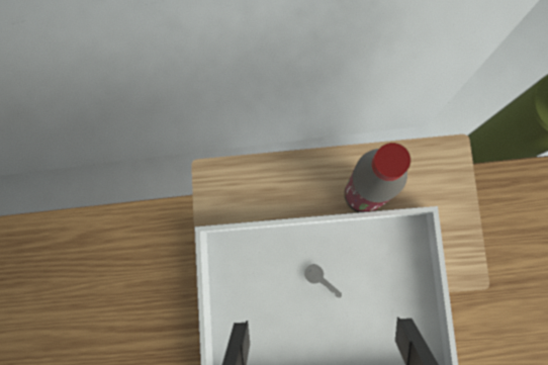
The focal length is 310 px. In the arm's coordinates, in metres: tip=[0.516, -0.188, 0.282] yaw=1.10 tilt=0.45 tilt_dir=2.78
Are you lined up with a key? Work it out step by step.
Key: at (320, 278)
Going straight down, the gripper lands at: (316, 279)
Offset right in the picture ≈ 0.004 m
Offset up in the picture ≈ 0.001 m
Picture right, in the arm's axes = (cos(yaw), sin(yaw)) = (cos(1.10), sin(1.10)) = (0.454, 0.891)
Picture up, in the arm's axes = (-sin(yaw), cos(yaw)) = (-0.891, 0.454)
Move = offset right × picture right + offset up × picture up = 0.004 × (0.454, 0.891) + 0.001 × (-0.891, 0.454) = (0.001, 0.004) m
Goal = tip + move = (0.516, -0.188) + (0.001, 0.004) = (0.517, -0.184) m
Length of the move = √(0.001² + 0.004²) = 0.004 m
Lined up (within 0.02 m)? 0.004 < 0.02, so yes
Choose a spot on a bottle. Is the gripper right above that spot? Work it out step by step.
Bottle: at (377, 177)
Going straight down, the gripper lands at: (316, 279)
Offset right in the picture ≈ 0.057 m
Offset up in the picture ≈ 0.098 m
Picture right, in the arm's axes = (cos(yaw), sin(yaw)) = (cos(1.10), sin(1.10)) = (0.454, 0.891)
Picture up, in the arm's axes = (-sin(yaw), cos(yaw)) = (-0.891, 0.454)
Move = offset right × picture right + offset up × picture up = 0.057 × (0.454, 0.891) + 0.098 × (-0.891, 0.454) = (-0.061, 0.095) m
Goal = tip + move = (0.516, -0.188) + (-0.061, 0.095) = (0.455, -0.093) m
Length of the move = √((-0.061)² + 0.095²) = 0.113 m
Lined up (within 0.02 m)? 0.113 ≥ 0.02, so no
